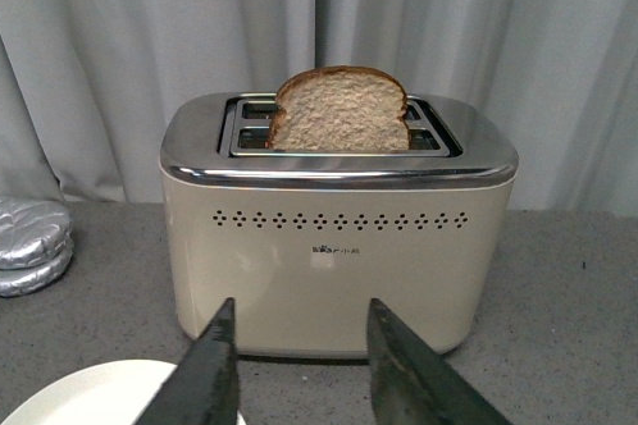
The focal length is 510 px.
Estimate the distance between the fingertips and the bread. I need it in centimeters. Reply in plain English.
roughly 26.1cm
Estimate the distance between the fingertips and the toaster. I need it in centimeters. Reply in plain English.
roughly 24.0cm
